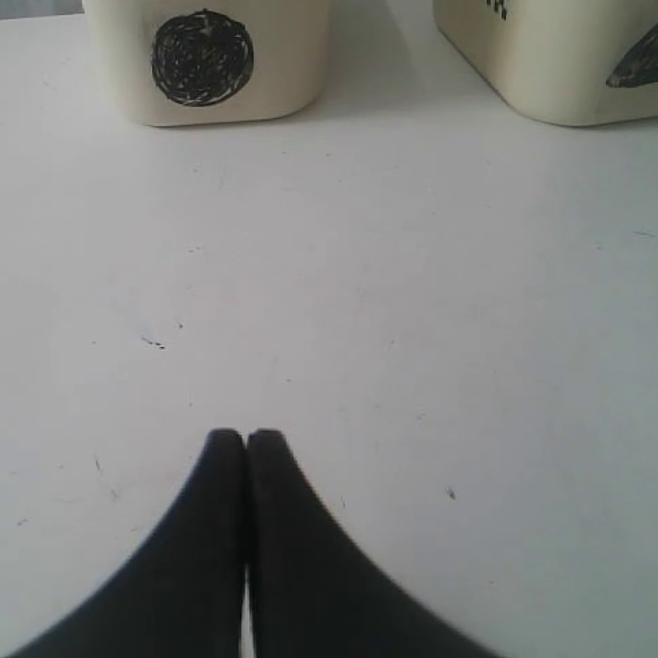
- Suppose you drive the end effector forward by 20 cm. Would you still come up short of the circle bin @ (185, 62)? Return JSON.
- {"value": true}
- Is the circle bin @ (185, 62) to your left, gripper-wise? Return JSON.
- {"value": true}
